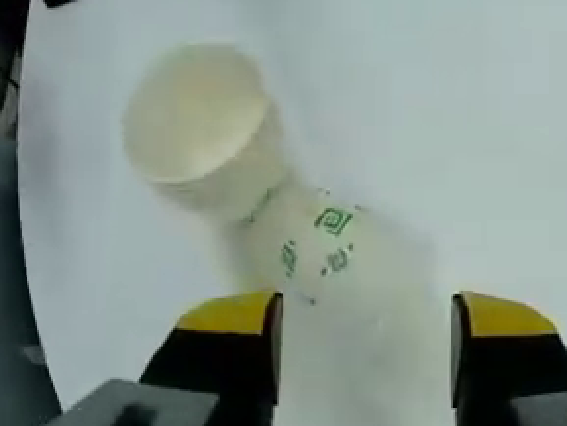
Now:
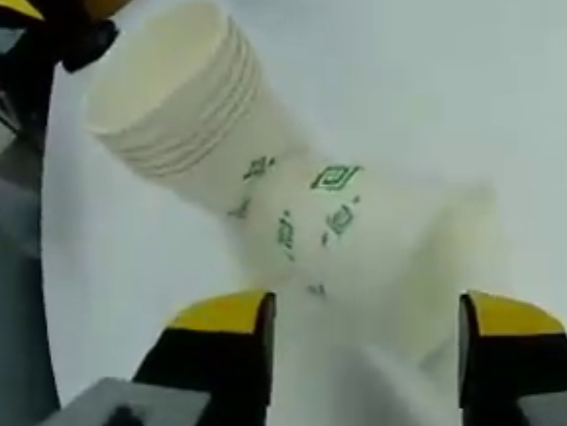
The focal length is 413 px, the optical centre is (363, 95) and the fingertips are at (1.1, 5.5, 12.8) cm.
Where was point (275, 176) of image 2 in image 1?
[279, 206]
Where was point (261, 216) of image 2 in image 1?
[265, 237]
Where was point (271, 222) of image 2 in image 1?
[275, 245]
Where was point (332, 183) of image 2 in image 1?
[331, 226]
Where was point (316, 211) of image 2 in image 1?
[318, 248]
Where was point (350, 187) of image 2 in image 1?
[346, 233]
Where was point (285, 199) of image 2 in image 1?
[290, 230]
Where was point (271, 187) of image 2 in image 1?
[276, 215]
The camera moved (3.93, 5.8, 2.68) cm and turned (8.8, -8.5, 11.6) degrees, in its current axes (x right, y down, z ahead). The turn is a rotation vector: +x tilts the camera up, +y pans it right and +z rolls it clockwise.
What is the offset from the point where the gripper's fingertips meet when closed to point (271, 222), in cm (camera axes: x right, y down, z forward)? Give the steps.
In image 1: (275, 245)
Lens distortion: too large to triangulate
Depth by eye ≈ 14.4 cm
Right of the camera ≈ -3.4 cm
Down from the camera ≈ 4.7 cm
Offset = (right, down, depth) - fingertips = (-3.4, 4.7, 14.4) - (1.1, 5.5, 12.8) = (-4.5, -0.8, 1.6) cm
Would closing now pinch that exact spot? no
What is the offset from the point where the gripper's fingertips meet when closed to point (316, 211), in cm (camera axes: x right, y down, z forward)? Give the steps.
In image 1: (318, 248)
Lens distortion: too large to triangulate
Depth by eye ≈ 13.5 cm
Right of the camera = (x - centre x) · depth / focal length = (316 - 363) · 13.5 / 413 = -1.5 cm
Down from the camera = (y - centre y) · depth / focal length = (211 - 95) · 13.5 / 413 = 3.8 cm
Offset = (right, down, depth) - fingertips = (-1.5, 3.8, 13.5) - (1.1, 5.5, 12.8) = (-2.6, -1.7, 0.7) cm
Would closing now pinch that exact spot? maybe
